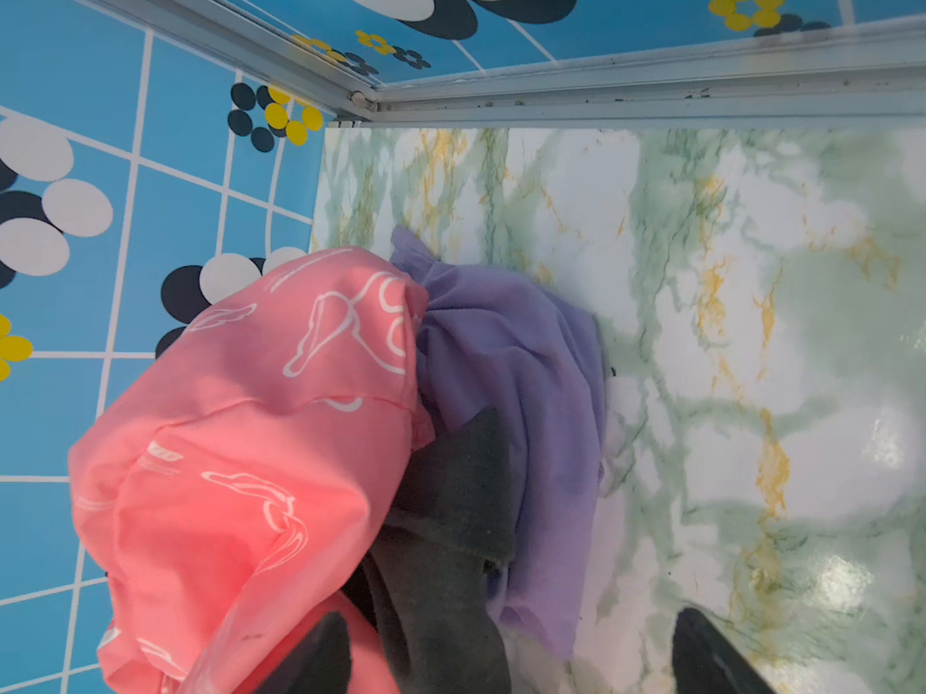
1. Which of the image's two halves, left or right, should you print if you want the pink garment at column 236, row 470 in the print?
Left.
2. To get the pink garment at column 236, row 470 out of the picture by the shortest sideways route, do I slide it left or right?
Left.
